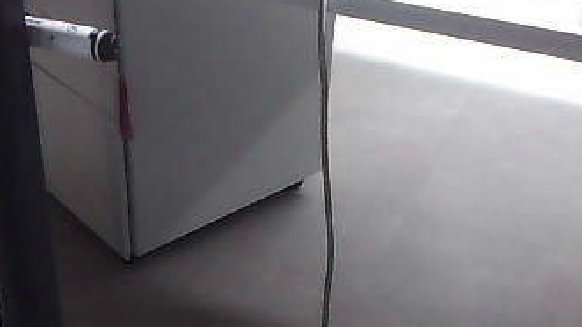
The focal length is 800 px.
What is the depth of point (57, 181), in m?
1.625
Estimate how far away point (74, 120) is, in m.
1.473
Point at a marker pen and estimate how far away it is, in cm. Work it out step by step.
Position in the image: (72, 37)
Opposite edges: (27, 31), (119, 48)
Apparent size = sqrt((119 - 27)**2 + (48 - 31)**2) = 94 px
True size ~ 4.9 cm
Depth = focal length * true size / apparent size = 800 * 4.9 / 94 = 41.7 cm
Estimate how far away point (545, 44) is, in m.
0.711
